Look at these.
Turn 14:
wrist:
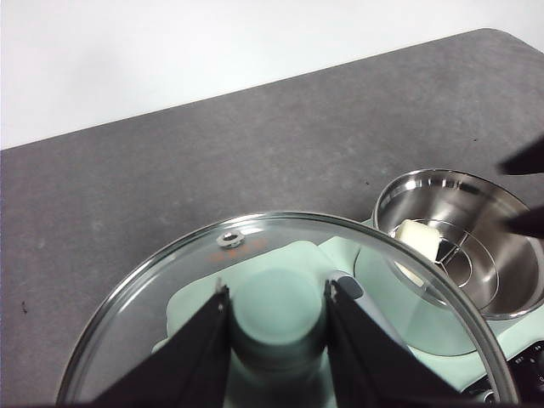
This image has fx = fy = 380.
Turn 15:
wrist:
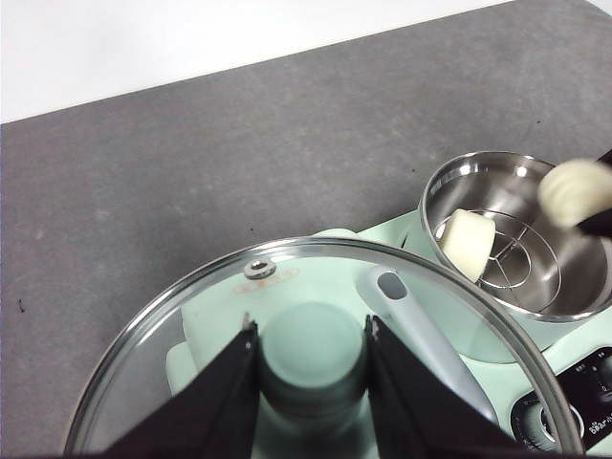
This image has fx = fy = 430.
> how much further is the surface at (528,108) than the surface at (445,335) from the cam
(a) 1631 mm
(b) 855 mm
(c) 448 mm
(c) 448 mm
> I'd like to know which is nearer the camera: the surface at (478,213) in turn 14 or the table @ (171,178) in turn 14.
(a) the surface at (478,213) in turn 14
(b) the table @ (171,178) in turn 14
(a) the surface at (478,213) in turn 14
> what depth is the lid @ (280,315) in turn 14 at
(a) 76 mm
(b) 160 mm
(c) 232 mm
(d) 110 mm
(d) 110 mm
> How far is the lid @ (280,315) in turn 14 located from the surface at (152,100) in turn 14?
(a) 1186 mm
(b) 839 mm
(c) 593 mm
(c) 593 mm
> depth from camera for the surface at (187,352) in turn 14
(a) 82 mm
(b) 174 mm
(a) 82 mm
